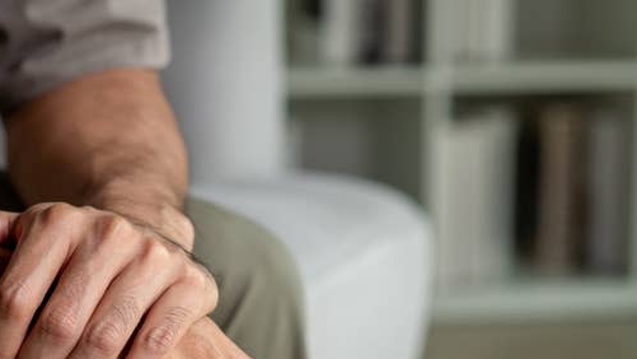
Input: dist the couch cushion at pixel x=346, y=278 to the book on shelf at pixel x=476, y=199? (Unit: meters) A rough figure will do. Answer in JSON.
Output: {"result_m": 1.2}
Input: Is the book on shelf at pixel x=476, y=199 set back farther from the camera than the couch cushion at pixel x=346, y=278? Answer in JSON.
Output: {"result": true}
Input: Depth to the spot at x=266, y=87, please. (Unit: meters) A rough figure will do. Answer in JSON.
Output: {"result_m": 1.9}
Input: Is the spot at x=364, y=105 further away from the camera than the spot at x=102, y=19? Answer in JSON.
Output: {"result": true}
